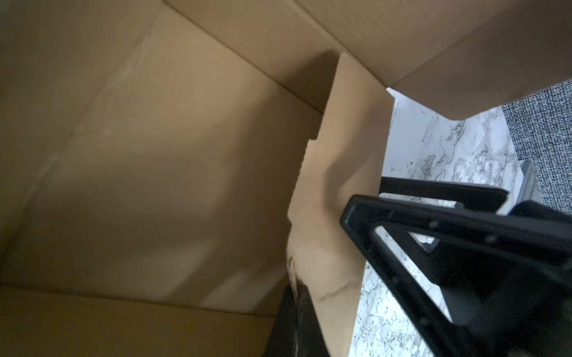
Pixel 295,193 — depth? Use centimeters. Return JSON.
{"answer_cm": 9}
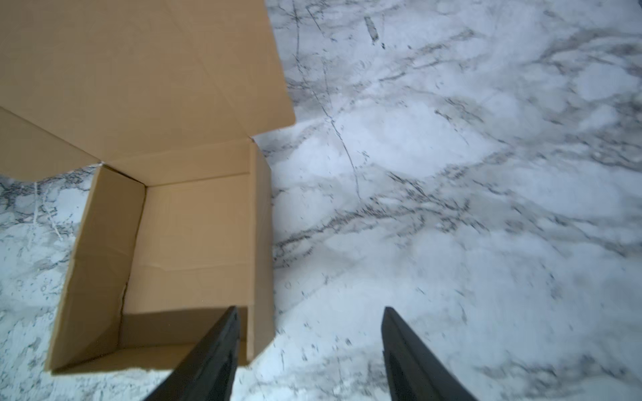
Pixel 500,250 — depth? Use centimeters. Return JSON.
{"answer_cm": 19}
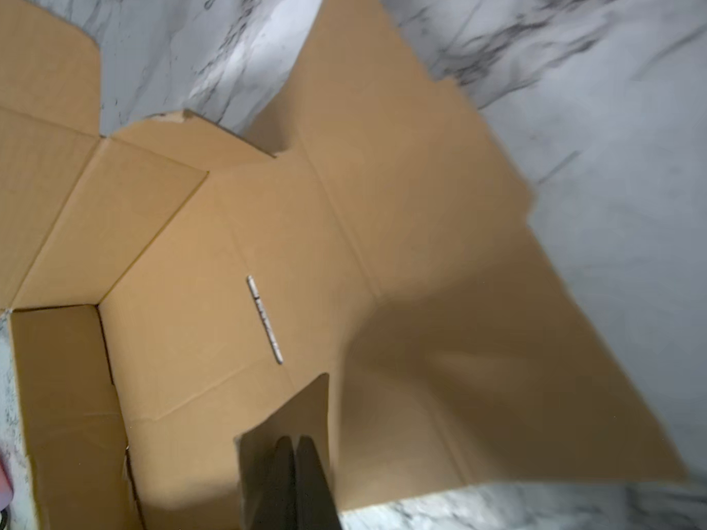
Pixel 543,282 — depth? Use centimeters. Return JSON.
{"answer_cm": 10}
